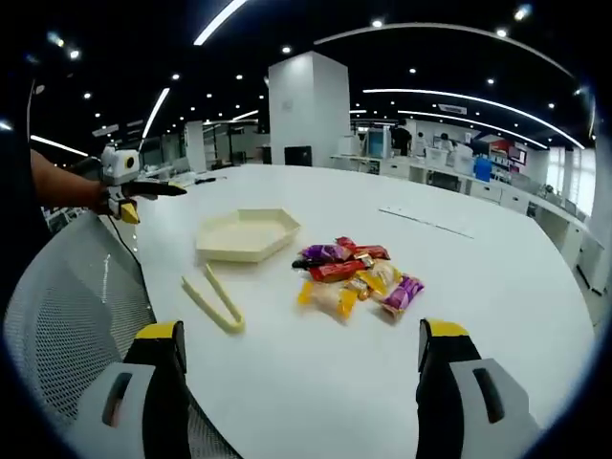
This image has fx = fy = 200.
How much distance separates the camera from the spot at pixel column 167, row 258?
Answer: About 13.6in.
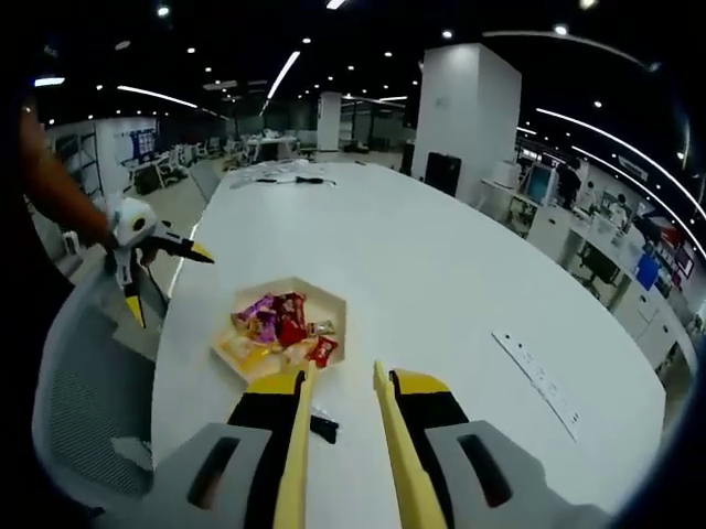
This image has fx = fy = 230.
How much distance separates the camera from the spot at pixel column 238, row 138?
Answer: About 196.6in.
